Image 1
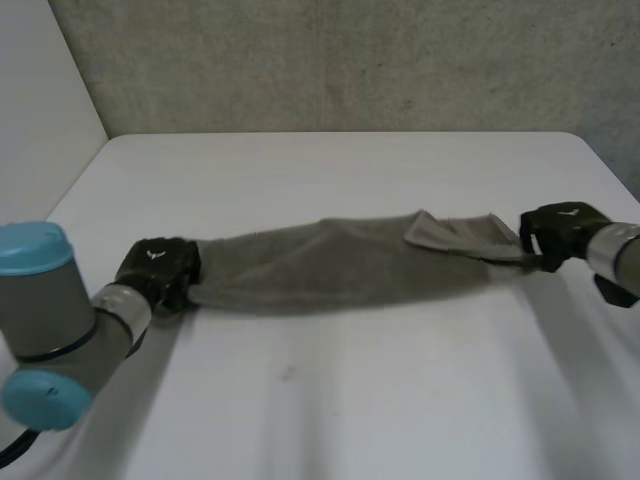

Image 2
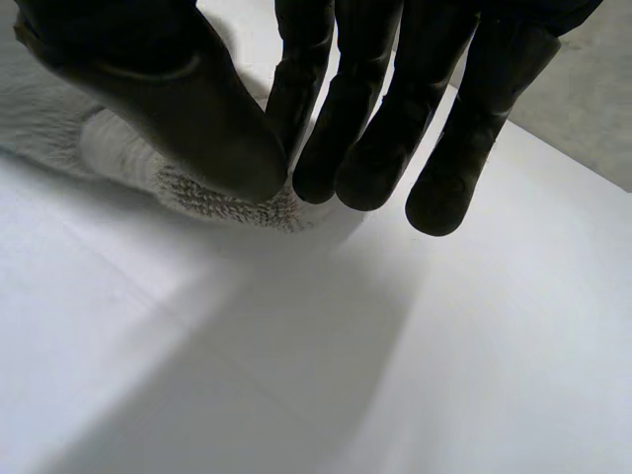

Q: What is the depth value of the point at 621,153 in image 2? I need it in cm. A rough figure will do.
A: approximately 51 cm
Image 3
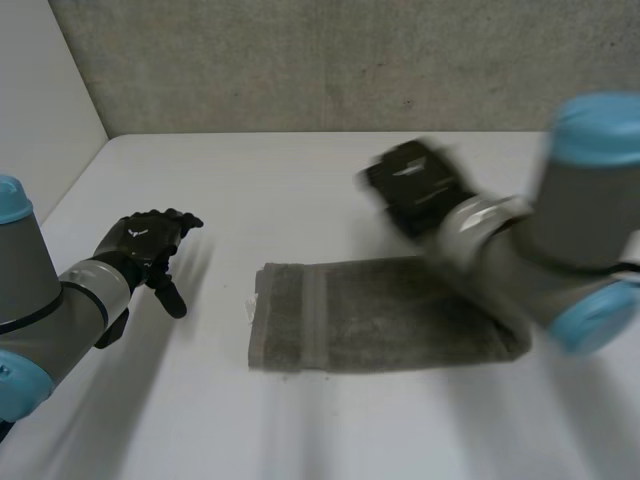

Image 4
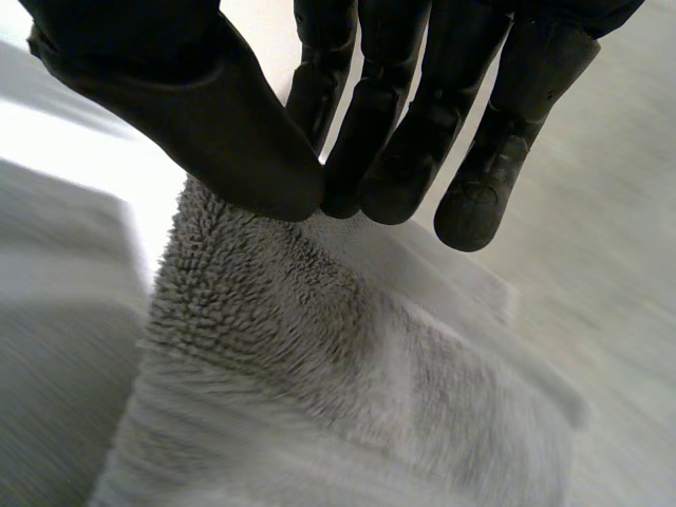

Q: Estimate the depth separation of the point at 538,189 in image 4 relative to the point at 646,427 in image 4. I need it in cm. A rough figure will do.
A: approximately 10 cm
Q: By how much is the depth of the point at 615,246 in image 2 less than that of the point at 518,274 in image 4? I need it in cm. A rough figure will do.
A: 17 cm
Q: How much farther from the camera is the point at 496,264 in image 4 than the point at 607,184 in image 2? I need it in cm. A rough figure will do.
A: 11 cm
